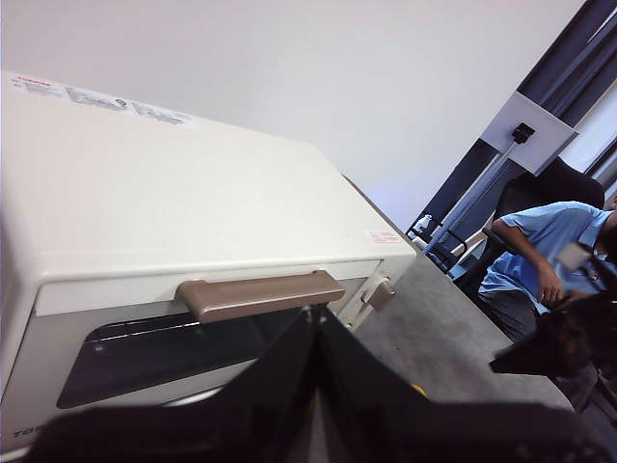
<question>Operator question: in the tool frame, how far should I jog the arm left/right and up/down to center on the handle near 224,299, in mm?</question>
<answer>57 mm to the left; 60 mm down</answer>
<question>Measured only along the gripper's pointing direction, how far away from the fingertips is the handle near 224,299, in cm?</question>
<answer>12.9 cm</answer>
